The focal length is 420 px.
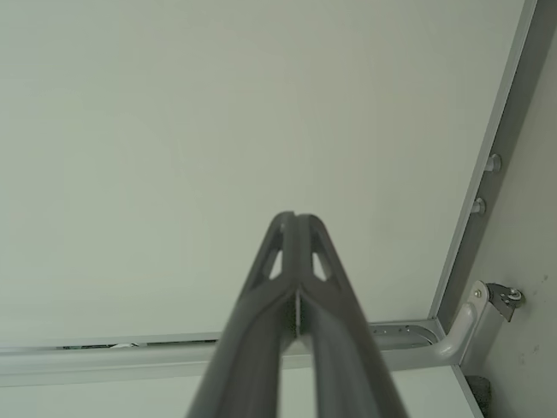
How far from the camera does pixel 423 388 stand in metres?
0.81

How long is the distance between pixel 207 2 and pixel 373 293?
66.2 centimetres

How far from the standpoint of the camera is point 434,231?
837 mm

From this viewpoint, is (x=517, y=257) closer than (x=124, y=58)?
No

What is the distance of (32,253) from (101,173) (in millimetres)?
220

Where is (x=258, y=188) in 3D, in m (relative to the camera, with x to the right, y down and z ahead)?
(-0.034, -0.035, 0.745)

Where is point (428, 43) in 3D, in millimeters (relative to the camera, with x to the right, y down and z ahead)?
(228, -251, 622)

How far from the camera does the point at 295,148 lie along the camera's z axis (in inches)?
27.82

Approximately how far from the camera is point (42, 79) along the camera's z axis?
1.961ft

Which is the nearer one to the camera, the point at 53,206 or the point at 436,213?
the point at 53,206

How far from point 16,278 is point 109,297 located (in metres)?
0.17

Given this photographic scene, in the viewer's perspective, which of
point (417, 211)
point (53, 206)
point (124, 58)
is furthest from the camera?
point (417, 211)

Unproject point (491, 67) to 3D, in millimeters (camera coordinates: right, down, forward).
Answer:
(339, -224, 649)

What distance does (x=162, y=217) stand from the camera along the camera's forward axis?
75.5cm

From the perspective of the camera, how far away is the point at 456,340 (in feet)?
2.69

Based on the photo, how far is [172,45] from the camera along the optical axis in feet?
1.96

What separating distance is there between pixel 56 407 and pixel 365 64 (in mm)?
793

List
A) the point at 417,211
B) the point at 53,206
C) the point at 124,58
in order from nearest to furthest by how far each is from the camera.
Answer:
the point at 124,58, the point at 53,206, the point at 417,211

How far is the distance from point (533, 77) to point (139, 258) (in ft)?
2.54

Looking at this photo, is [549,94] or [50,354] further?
[50,354]

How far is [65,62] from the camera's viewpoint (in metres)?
0.59

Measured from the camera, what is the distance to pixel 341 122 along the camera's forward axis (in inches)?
27.06

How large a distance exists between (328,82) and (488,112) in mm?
282
